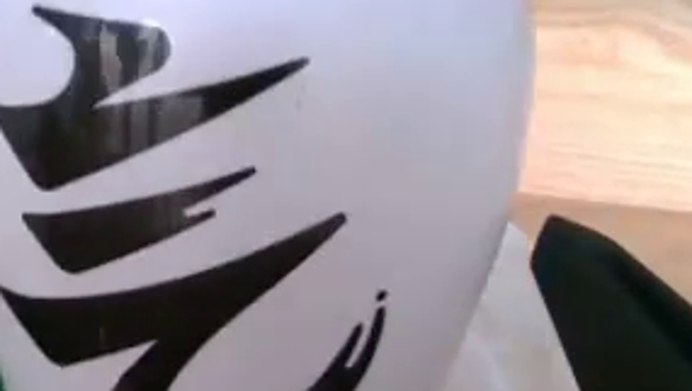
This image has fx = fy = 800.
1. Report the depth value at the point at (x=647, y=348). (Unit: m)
approximately 0.104 metres
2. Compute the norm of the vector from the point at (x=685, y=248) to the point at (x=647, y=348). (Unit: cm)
approximately 31.2 centimetres
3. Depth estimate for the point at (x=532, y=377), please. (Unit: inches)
approximately 8.2 inches
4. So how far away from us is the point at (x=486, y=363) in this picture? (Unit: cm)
approximately 21.4 centimetres
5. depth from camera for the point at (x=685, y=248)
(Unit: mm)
approximately 395 millimetres
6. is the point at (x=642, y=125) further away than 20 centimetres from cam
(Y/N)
Y
